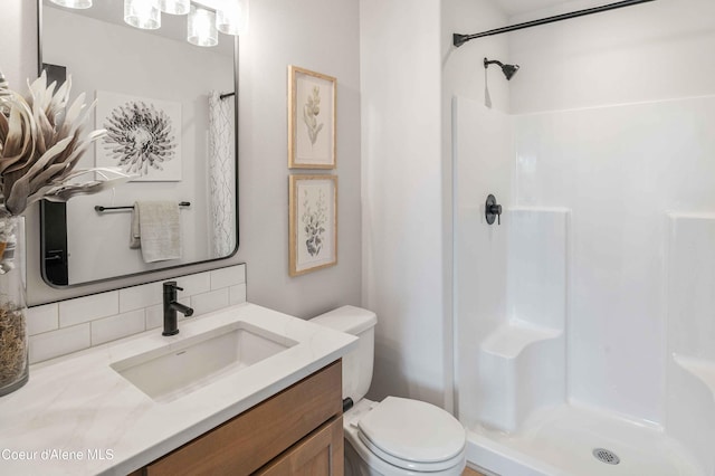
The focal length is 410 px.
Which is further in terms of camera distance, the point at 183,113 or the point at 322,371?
the point at 183,113

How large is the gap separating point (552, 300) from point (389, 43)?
1687 millimetres

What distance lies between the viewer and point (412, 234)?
6.31 feet

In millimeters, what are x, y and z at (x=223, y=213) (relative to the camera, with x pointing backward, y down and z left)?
(-1466, -85, 475)

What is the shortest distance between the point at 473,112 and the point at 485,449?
61.5 inches

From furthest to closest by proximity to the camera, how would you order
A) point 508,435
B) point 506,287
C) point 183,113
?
1. point 506,287
2. point 508,435
3. point 183,113

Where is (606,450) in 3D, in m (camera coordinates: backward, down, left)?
(-2.02, 1.04, -1.22)

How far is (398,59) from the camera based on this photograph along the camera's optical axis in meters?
1.91

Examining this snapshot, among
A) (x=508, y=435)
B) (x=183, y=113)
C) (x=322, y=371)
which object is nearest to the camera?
(x=322, y=371)

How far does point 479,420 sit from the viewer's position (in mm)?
2096

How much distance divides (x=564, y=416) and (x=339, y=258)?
5.10ft

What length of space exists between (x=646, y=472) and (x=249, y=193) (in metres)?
2.13

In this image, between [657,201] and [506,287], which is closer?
[657,201]

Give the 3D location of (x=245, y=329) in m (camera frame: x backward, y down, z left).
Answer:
(-1.36, 0.30, 0.37)

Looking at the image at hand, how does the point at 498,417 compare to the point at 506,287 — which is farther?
the point at 506,287

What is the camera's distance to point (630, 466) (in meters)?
1.91

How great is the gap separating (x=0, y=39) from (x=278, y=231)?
99 cm

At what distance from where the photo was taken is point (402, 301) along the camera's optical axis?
1.98 m

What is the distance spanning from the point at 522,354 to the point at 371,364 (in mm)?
855

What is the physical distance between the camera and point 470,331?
6.75ft

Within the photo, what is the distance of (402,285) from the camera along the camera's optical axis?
6.49ft

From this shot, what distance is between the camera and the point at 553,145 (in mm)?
2406

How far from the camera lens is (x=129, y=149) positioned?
1.21m
